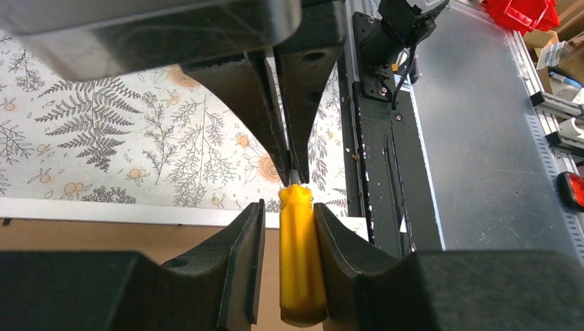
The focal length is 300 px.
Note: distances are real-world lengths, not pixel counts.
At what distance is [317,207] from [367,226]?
11.60 inches

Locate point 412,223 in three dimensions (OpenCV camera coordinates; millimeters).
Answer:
(176, 81, 438)

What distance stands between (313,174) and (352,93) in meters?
0.18

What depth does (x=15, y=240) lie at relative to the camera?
251 mm

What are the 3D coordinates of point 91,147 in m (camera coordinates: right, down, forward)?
(-0.220, -0.023, 0.320)

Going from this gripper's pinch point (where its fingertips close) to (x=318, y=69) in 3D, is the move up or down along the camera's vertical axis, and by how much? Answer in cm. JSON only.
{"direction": "up", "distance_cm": 5.4}

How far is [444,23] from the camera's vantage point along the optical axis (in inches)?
27.65

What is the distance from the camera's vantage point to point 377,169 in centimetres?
45.5

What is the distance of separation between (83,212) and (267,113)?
0.24 metres

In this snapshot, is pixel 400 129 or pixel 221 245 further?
pixel 400 129

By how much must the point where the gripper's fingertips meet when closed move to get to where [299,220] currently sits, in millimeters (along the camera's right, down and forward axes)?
(5, 3, -25)

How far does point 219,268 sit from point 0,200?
303mm

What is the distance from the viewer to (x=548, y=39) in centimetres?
250.9

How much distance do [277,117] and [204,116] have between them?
26.9 centimetres

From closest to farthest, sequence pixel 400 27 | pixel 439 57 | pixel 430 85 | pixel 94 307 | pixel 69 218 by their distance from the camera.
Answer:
1. pixel 94 307
2. pixel 69 218
3. pixel 400 27
4. pixel 430 85
5. pixel 439 57

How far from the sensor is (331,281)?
0.08m

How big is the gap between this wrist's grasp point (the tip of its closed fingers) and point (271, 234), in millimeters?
197

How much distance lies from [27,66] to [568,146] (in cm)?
98.8

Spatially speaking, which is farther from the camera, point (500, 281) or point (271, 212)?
point (271, 212)

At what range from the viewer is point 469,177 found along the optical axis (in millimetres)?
526

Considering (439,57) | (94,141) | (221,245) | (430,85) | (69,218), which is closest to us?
(221,245)

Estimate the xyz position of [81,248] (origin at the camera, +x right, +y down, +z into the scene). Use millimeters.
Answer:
(-192, 72, 265)

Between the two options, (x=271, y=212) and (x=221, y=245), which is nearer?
(x=221, y=245)

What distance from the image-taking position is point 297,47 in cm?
8.8

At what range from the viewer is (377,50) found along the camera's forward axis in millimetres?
510

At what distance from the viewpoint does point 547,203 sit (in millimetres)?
584

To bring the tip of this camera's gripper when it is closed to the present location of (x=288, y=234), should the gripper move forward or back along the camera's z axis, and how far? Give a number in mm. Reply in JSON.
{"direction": "back", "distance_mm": 30}
